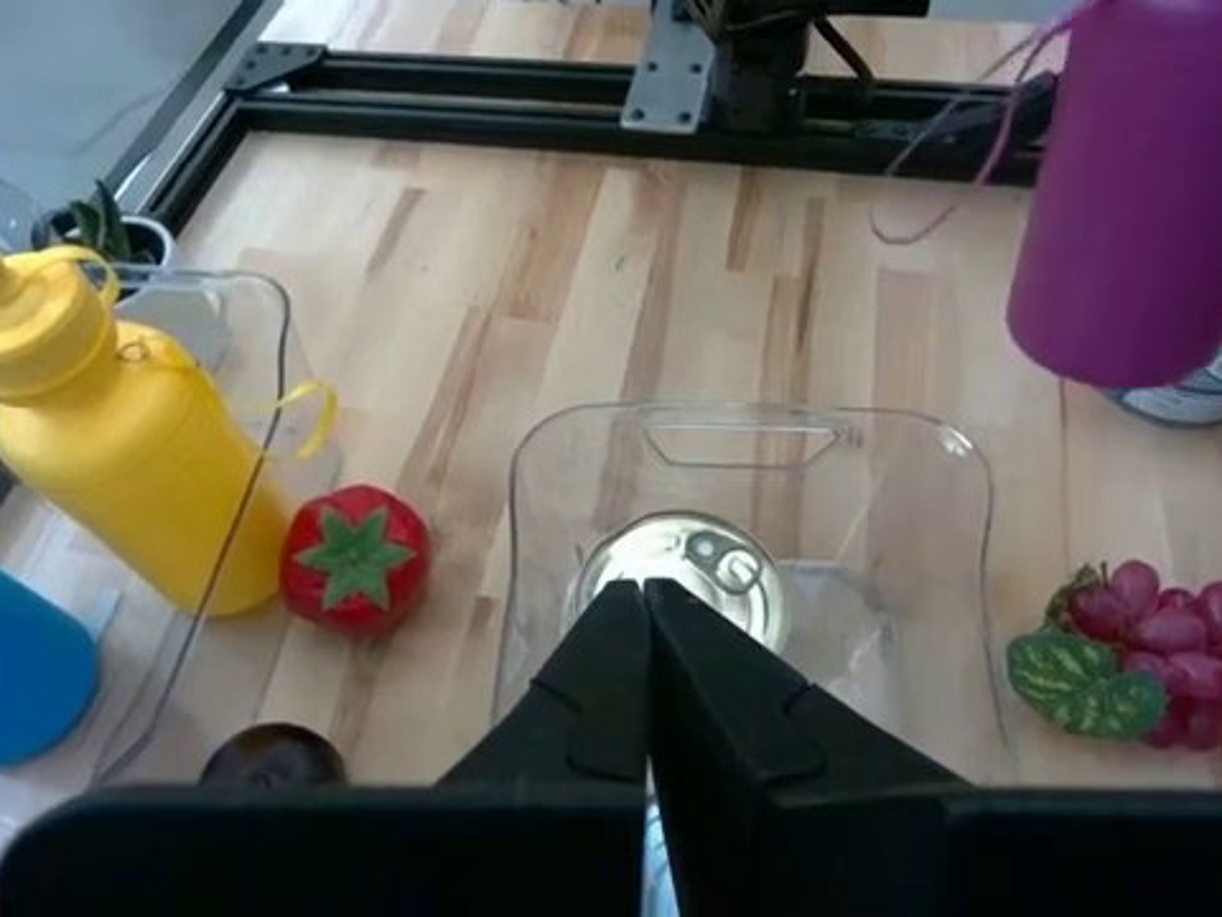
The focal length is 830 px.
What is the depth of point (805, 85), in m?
0.56
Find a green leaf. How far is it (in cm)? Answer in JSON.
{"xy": [1103, 701], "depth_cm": 30.5}
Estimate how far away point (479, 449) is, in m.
0.44
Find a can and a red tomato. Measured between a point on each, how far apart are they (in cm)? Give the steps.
Can: at (691, 548), depth ≈ 34.4 cm
Red tomato: at (355, 559), depth ≈ 34.4 cm
Gap across the image ≈ 14.0 cm
Depth gap = 34.4 - 34.4 = 0.0 cm
Distance = sqrt(gap across the image^2 + depth gap^2) = sqrt(14.0^2 + 0.0^2) = 14.0 cm
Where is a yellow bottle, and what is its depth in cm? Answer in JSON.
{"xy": [118, 434], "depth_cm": 28.5}
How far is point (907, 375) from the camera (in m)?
0.44
